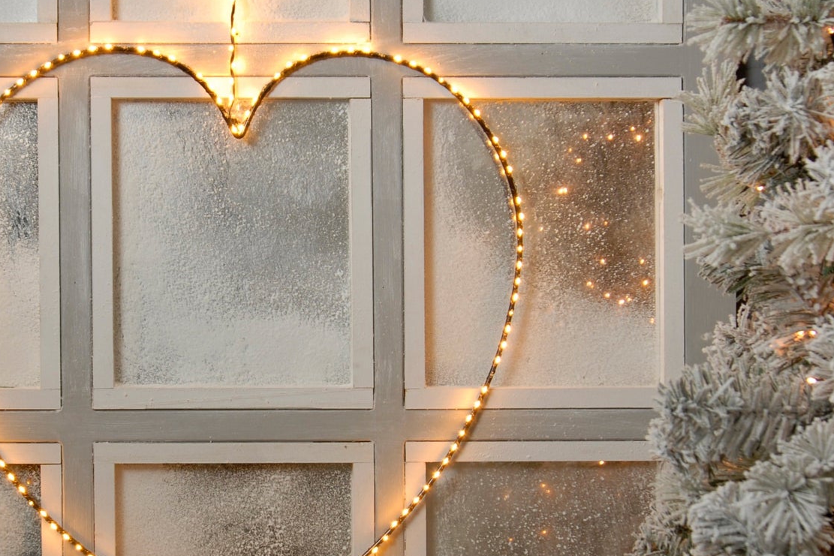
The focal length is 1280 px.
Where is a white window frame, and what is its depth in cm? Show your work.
Pixel: (356, 246)
Edges: (220, 408), (242, 80)
Apparent size = sqrt((242 - 220)^2 + (408 - 80)^2) = 329 px
Actual size ≈ 33.1 cm
Depth = focal length * actual size / apparent size = 1280 * 33.1 / 329 = 128.8 cm
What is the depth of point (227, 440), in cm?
128.6
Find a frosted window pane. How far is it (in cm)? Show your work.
Pixel: (233, 246)
Edges: (211, 105), (242, 385)
Apparent size = sqrt((242 - 211)^2 + (385 - 105)^2) = 282 px
Actual size ≈ 28.4 cm
Depth = focal length * actual size / apparent size = 1280 * 28.4 / 282 = 128.9 cm
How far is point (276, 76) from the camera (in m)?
1.275
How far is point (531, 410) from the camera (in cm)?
128.9
